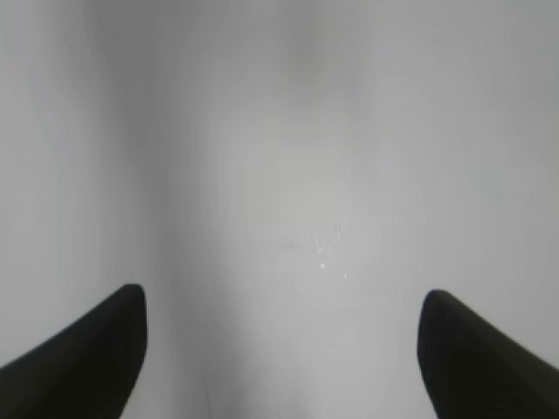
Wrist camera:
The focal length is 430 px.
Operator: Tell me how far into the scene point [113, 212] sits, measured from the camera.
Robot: It's about 27.0 centimetres away.
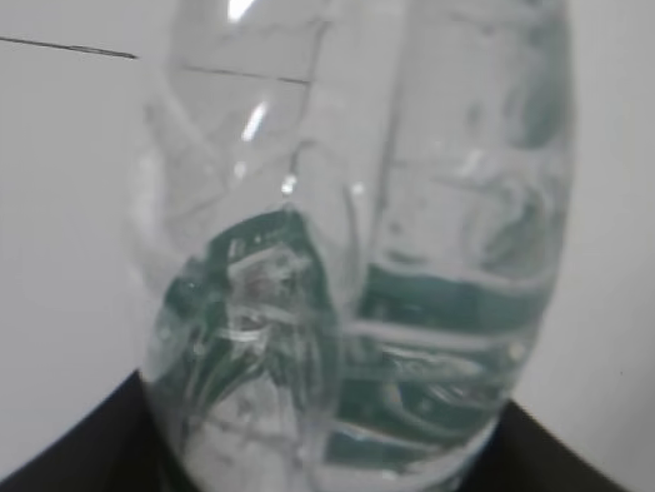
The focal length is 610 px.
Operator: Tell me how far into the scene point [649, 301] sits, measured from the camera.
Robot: It's about 22.2 centimetres away.
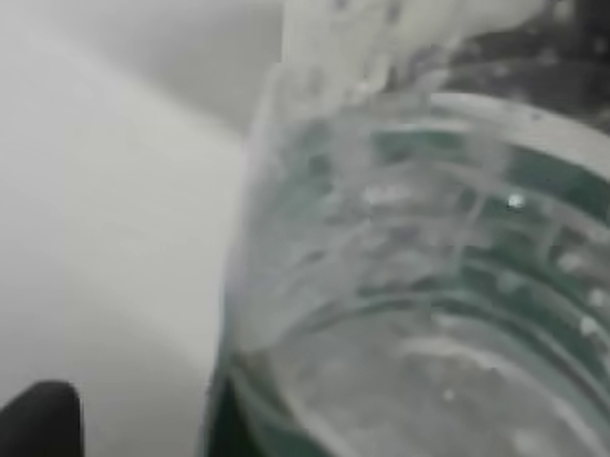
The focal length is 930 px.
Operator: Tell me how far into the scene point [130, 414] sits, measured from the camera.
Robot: It's about 17.4 centimetres away.
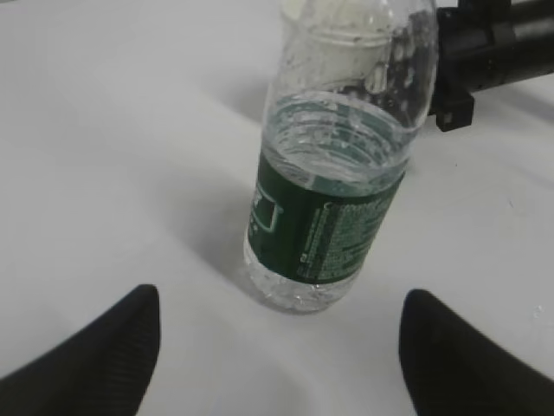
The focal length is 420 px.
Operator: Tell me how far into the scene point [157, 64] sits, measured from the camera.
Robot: It's about 37.3 centimetres away.
